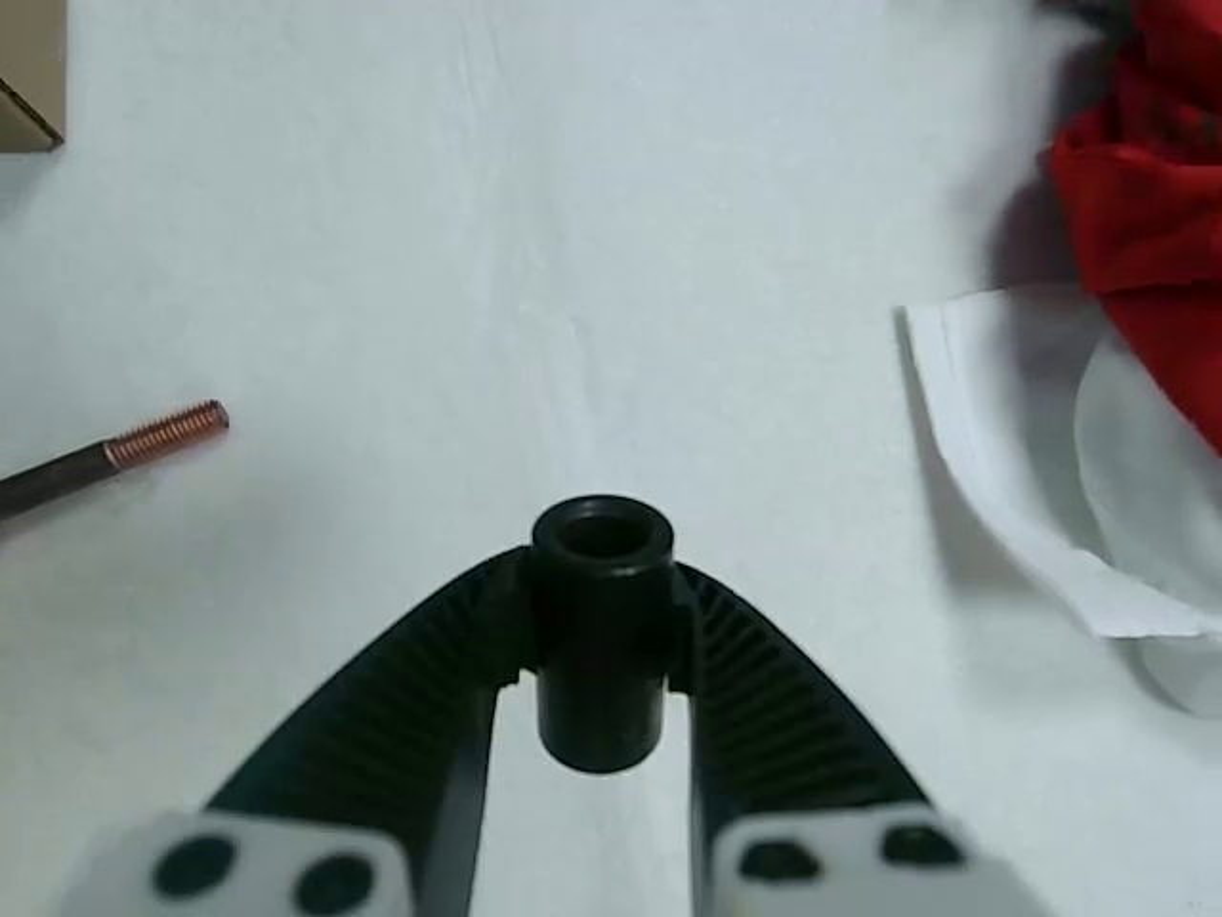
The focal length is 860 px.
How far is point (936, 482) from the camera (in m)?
0.254
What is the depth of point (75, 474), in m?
0.222
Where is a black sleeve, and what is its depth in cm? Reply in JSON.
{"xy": [602, 669], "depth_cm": 12.4}
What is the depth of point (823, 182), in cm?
26.1
